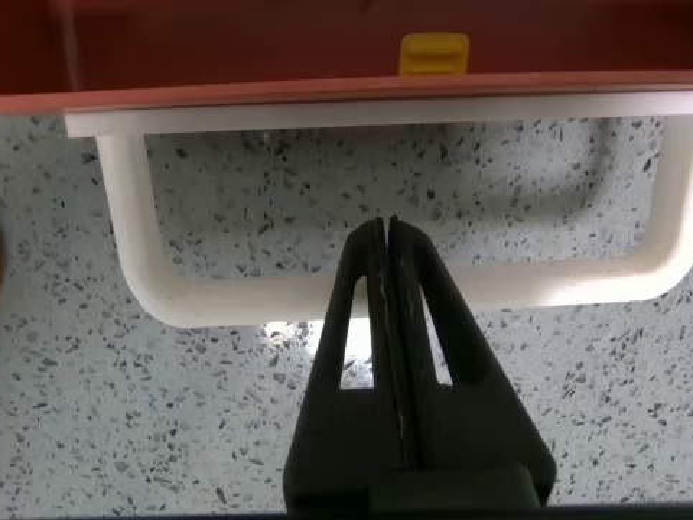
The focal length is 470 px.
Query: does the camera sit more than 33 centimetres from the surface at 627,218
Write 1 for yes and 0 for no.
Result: 0
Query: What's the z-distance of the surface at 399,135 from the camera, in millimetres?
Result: 147 millimetres or so.
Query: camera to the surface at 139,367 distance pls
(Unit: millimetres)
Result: Estimated at 163 millimetres.
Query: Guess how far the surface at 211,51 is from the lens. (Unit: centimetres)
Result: The camera is 12.3 centimetres from the surface at 211,51.
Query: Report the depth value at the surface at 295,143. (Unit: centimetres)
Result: I'd estimate 14.5 centimetres.
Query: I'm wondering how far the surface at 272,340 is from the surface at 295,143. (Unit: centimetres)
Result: 6.7 centimetres
